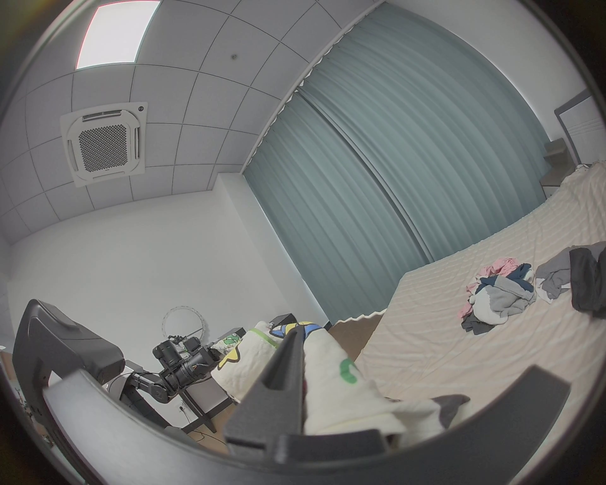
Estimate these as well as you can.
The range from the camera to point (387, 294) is 66 inches.
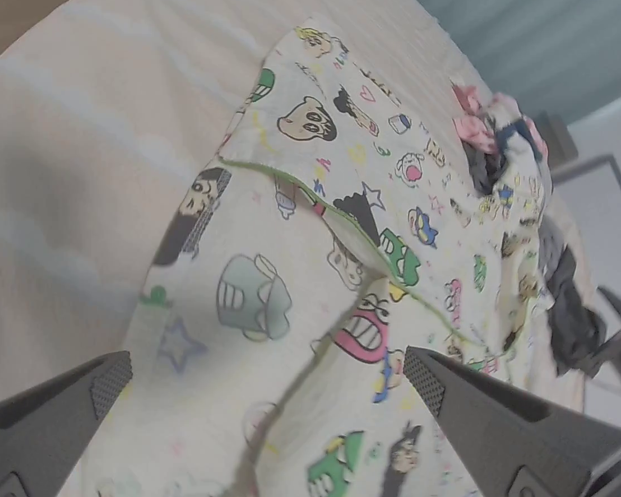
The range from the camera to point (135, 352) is 4 inches.
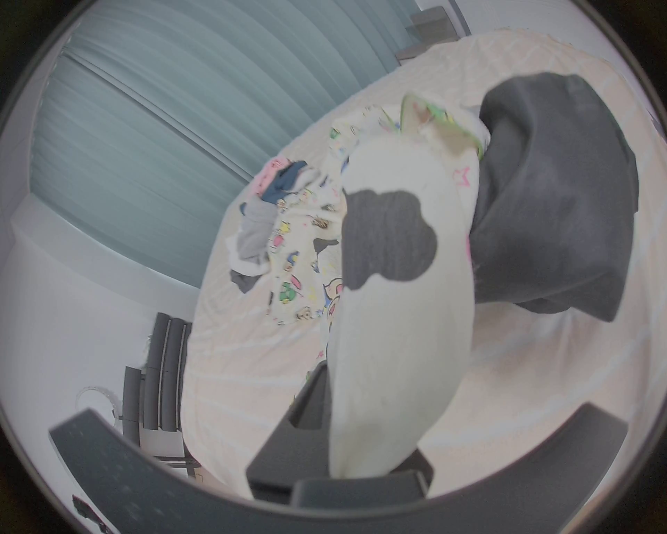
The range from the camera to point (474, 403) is 4 inches.
